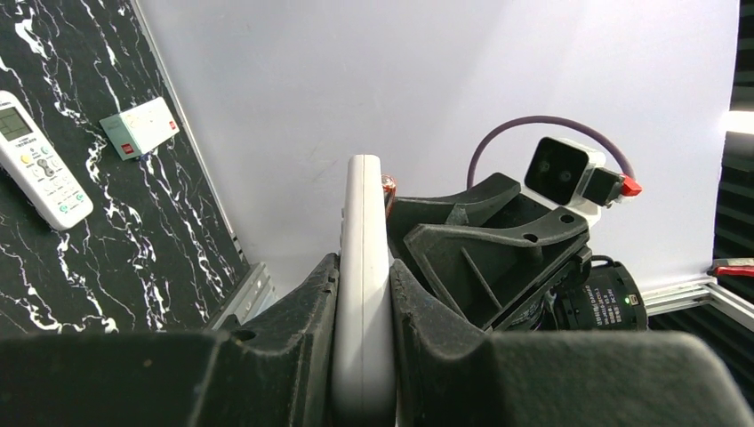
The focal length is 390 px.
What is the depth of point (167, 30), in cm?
69.4
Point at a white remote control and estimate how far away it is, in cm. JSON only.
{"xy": [32, 162], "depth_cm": 35.5}
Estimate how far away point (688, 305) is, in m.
0.81
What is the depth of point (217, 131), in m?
0.75
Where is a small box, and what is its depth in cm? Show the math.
Position in the image: (140, 128)
Endpoints: (131, 109), (151, 149)
Apparent size = sqrt((151 - 131)**2 + (149 - 109)**2) = 45 px
True size ~ 5.6 cm
Depth = focal length * true size / apparent size = 390 * 5.6 / 45 = 48.5 cm
